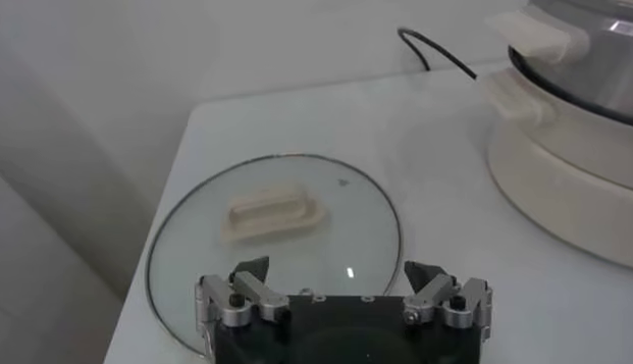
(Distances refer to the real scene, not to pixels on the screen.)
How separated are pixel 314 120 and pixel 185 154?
0.21 metres

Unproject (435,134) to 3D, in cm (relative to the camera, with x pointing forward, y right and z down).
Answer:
(50.0, 17.8, -7.1)

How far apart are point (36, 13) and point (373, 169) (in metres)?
0.55

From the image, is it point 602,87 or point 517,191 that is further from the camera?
point 517,191

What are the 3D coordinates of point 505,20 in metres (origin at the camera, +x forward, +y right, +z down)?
(0.297, 0.169, -0.144)

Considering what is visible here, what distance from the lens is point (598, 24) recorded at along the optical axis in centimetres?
24.9

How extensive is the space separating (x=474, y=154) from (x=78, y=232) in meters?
0.85

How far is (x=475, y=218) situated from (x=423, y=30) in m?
0.39

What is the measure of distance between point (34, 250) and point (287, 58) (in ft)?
1.80

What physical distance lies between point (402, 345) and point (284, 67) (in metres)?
0.56

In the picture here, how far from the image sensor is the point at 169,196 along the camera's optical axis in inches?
17.48

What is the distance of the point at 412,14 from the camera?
0.58 m

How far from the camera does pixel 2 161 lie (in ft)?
2.10

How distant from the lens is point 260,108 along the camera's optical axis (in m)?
0.59

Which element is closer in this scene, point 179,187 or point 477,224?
point 477,224

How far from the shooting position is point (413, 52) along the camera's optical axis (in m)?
0.63

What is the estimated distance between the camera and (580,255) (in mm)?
332

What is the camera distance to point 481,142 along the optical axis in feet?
1.56

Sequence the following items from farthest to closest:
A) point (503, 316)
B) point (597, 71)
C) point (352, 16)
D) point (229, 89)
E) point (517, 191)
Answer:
point (229, 89), point (352, 16), point (517, 191), point (503, 316), point (597, 71)

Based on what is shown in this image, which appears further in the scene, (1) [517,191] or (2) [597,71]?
(1) [517,191]

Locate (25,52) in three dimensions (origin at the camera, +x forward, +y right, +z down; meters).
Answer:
(0.529, -0.457, -0.203)

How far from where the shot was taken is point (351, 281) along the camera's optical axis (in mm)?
327

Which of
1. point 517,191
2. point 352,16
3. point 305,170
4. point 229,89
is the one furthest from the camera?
point 229,89
